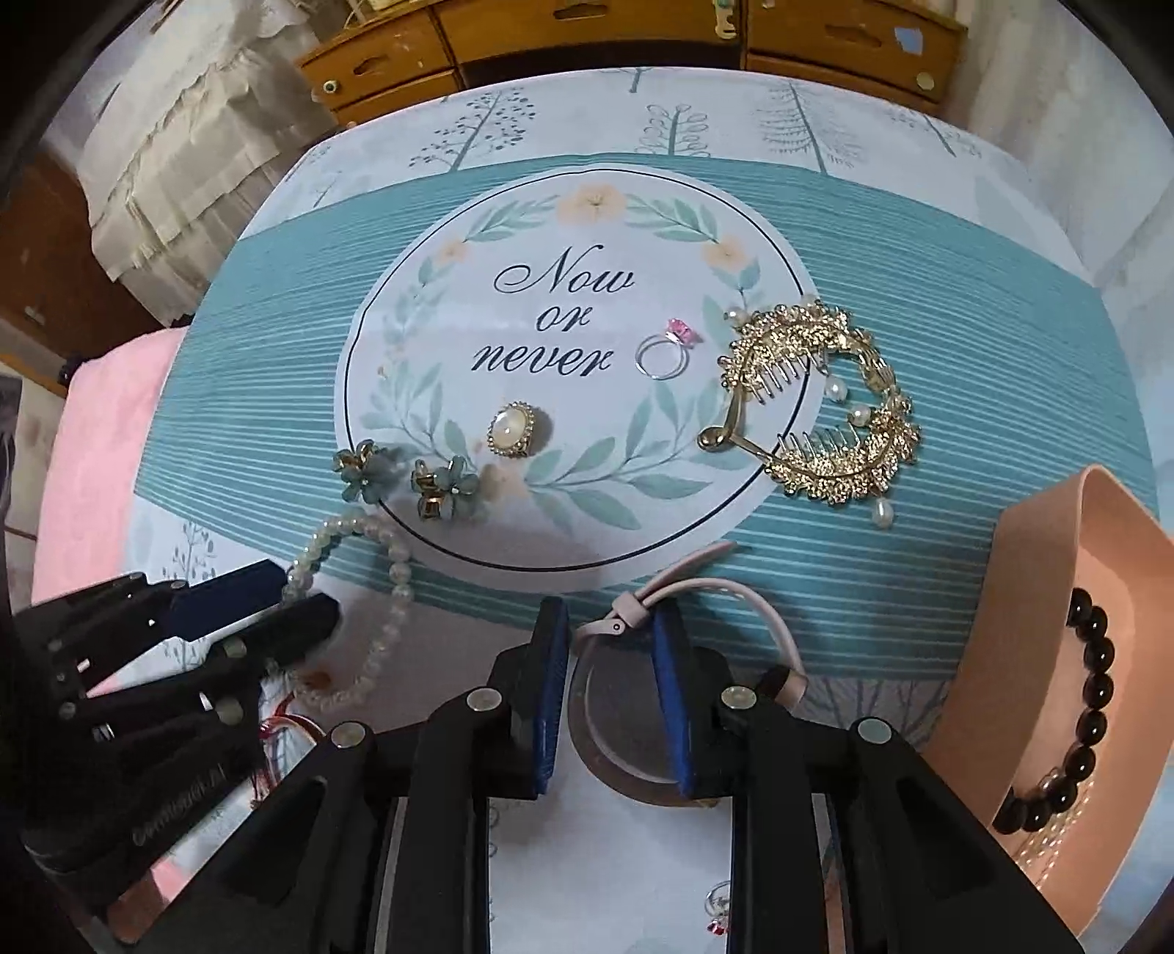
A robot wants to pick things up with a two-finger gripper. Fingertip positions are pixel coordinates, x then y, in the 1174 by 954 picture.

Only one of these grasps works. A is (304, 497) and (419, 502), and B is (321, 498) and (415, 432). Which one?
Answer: B

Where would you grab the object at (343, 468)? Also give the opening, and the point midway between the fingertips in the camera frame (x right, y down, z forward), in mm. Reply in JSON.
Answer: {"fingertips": [[353, 434], [380, 509]], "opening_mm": 37, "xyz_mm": [-91, -13, 153]}

